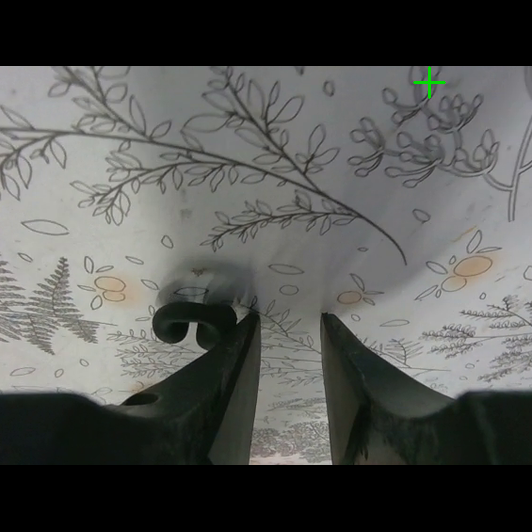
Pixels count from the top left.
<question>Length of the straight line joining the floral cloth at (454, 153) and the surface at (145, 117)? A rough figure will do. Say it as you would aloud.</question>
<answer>seven centimetres</answer>
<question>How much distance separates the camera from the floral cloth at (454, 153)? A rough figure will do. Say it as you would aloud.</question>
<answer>nine centimetres</answer>
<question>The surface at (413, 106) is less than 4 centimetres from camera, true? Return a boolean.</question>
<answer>false</answer>
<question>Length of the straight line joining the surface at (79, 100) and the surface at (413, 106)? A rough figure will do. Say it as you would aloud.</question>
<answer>seven centimetres</answer>
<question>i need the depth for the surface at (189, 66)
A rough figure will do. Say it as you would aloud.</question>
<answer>eight centimetres</answer>
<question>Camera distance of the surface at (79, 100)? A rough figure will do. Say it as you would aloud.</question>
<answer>eight centimetres</answer>
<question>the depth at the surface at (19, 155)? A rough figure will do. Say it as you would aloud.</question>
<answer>nine centimetres</answer>
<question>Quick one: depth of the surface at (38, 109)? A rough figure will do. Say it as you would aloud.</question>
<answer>eight centimetres</answer>
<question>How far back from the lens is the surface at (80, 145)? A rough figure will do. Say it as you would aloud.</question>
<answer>nine centimetres</answer>
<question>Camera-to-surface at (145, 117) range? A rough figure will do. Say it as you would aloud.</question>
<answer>nine centimetres</answer>
